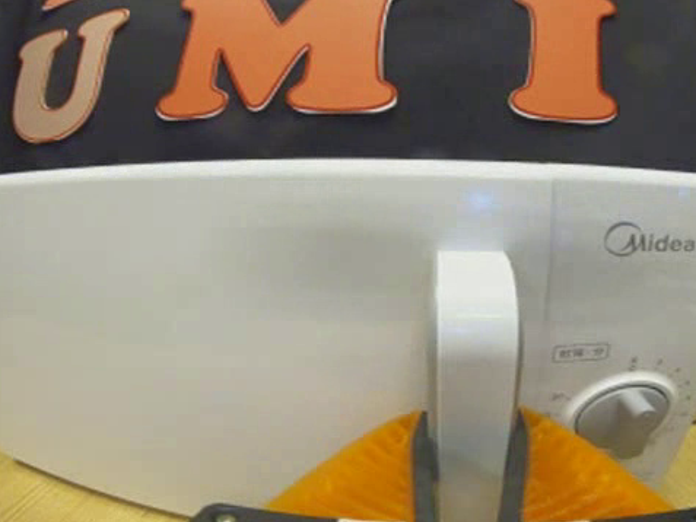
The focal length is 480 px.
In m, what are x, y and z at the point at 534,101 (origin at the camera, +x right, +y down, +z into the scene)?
(0.228, -0.232, 0.522)

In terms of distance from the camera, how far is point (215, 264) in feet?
0.47

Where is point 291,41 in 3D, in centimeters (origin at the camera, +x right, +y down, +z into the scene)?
(-10.3, -37.1, 63.4)

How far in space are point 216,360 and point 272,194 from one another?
6.8 cm

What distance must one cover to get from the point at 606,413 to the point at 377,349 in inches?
3.15

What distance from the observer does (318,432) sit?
0.507 ft

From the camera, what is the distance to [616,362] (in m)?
0.13

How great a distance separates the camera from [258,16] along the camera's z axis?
25.01 inches

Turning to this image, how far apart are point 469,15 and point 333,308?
61.1 cm

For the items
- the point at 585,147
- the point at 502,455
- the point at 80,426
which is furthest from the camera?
the point at 585,147

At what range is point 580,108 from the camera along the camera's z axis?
500 mm

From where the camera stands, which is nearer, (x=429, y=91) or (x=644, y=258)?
(x=644, y=258)

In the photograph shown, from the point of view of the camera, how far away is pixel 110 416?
6.97 inches

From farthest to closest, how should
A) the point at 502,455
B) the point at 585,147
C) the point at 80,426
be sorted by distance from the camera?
1. the point at 585,147
2. the point at 80,426
3. the point at 502,455

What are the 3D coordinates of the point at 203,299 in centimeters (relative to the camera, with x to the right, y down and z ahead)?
(-4.8, 1.4, 14.9)

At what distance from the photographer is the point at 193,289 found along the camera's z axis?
0.15 metres

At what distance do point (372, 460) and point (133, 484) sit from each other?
0.501 ft

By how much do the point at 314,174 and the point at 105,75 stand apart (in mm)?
786

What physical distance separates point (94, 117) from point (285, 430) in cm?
78.3

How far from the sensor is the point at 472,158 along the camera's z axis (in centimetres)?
58.5

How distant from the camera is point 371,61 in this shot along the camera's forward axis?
2.022ft

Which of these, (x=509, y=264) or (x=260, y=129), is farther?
(x=260, y=129)
